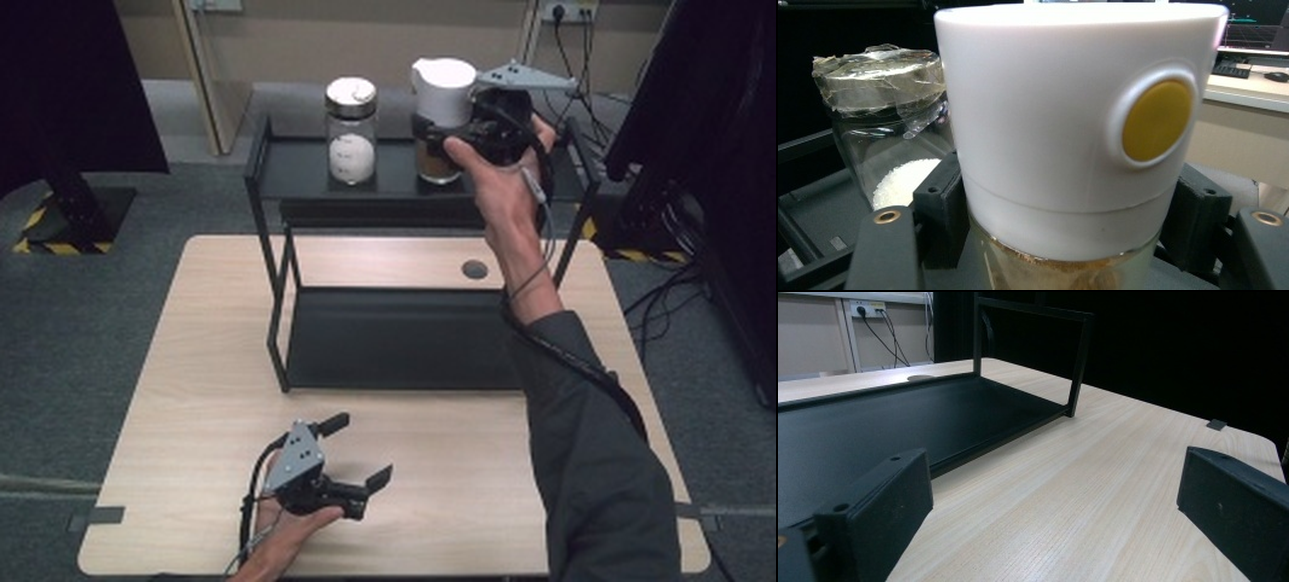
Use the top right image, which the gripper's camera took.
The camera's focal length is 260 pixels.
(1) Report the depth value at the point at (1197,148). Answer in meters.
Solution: I'd say 1.35 meters.
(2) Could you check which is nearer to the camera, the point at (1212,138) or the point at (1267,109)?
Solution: The point at (1267,109), it seems.
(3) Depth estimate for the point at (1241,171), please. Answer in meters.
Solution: Close to 1.27 meters.
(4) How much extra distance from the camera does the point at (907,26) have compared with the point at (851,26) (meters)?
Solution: 0.21 meters more distance.
